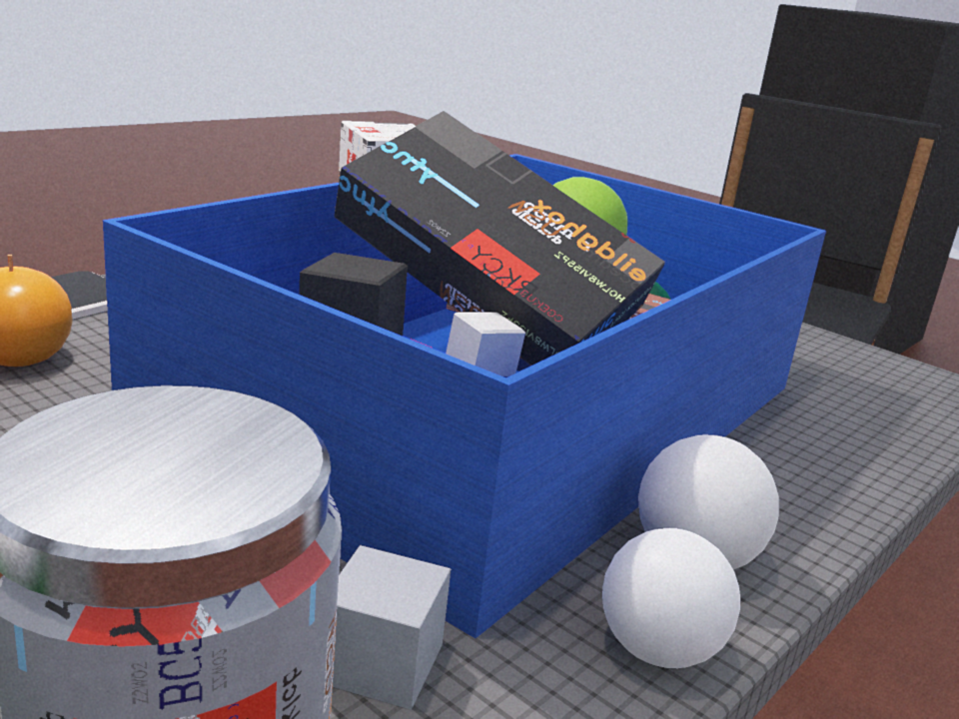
Please compute the straight-line distance between the cube at x=486, y=342 and the point at x=597, y=260.
Roughly 9.0 cm
How far is the ball at x=711, y=495 from where the picture was taken?
Roughly 42.7 cm
How far is the block at x=389, y=625 from me, looking through this camera?
Roughly 34.6 cm
